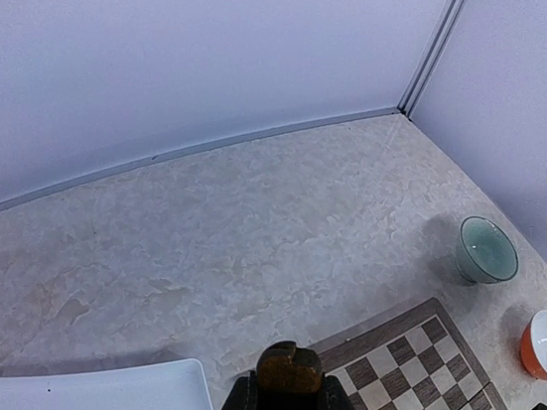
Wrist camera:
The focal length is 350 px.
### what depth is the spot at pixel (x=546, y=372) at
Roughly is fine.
34cm

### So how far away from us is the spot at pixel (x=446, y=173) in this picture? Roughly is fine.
68cm

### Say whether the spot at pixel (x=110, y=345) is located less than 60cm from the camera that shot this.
Yep

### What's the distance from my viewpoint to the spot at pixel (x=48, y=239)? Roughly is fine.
40cm

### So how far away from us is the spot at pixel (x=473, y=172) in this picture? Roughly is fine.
76cm

